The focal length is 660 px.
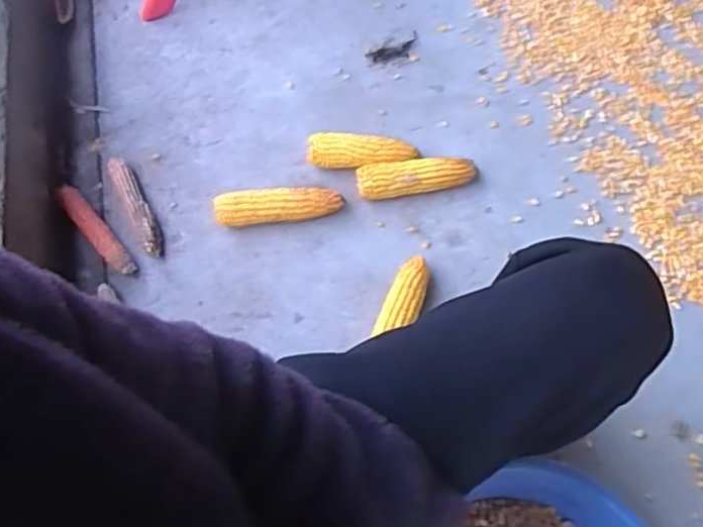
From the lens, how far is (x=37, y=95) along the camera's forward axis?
3.737 ft

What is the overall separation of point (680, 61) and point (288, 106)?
0.73 meters

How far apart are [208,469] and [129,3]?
4.021ft

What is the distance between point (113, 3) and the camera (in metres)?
1.32

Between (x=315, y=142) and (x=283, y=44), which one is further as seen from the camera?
(x=283, y=44)

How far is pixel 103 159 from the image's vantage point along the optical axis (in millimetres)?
1147

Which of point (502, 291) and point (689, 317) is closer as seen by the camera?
point (502, 291)

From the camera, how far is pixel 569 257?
19.98 inches

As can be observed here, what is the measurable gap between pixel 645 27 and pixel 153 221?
3.248 feet

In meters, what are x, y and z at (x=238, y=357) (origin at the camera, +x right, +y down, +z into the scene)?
(-0.074, 0.062, 0.433)

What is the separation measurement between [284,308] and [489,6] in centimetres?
75.7

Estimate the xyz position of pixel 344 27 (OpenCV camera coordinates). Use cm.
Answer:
(-1.3, -46.2, 129.1)

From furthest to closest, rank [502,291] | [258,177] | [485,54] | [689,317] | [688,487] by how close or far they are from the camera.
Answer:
[485,54] > [258,177] > [689,317] > [688,487] > [502,291]

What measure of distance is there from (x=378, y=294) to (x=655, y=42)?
0.75 meters

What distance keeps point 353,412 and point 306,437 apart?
0.06 m

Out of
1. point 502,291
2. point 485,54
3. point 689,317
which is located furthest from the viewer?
point 485,54

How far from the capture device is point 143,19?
50.97 inches

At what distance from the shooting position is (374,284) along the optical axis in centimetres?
101.9

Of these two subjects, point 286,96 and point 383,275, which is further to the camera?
point 286,96

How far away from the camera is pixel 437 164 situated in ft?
3.53

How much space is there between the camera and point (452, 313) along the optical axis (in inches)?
21.06

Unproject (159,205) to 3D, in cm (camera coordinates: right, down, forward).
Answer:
(-32.3, -9.8, 109.8)

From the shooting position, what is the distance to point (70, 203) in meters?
1.07
